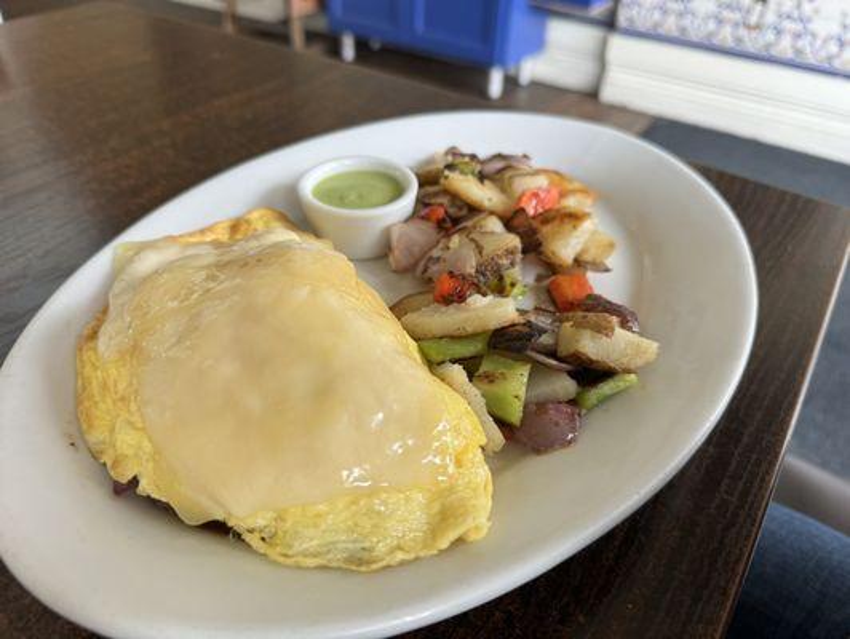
| the omelette at 278,401 - width | 11.2 cm |
| depth reading for the sliced onion at 548,425 | 45.2 cm |
| the small white ramekin at 358,221 physical width | 5.9 cm |
| the breakfast potato at 460,317 tip-to-tip length | 5.2 cm |
| true distance the sliced onion at 548,425 to the small white ramekin at 358,221 | 18.2 cm |
| the green sauce at 358,189 real-world length | 5.1 cm |
